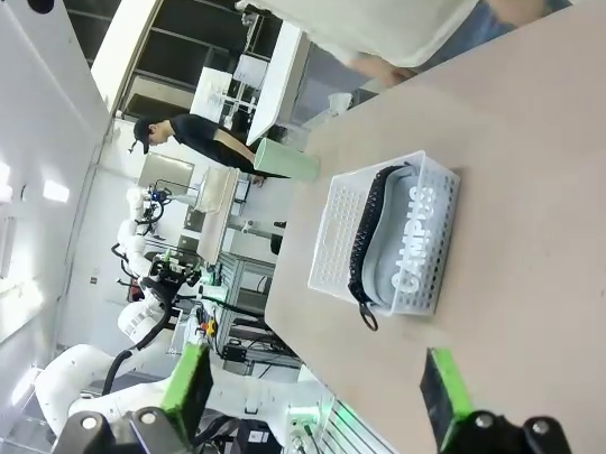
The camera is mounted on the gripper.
The photo places the surface at <127, 176> at a depth of sixteen feet.
The camera is separated from the surface at <553, 382> by one foot.
Between the surface at <465, 153> and the surface at <320, 370>, the one more in the foreground is the surface at <465, 153>.
Of the basket at <336, 238> and the surface at <14, 311>, the camera is closer to the basket at <336, 238>.
Of the surface at <162, 165> and the surface at <45, 34>, the shallower in depth is the surface at <45, 34>.
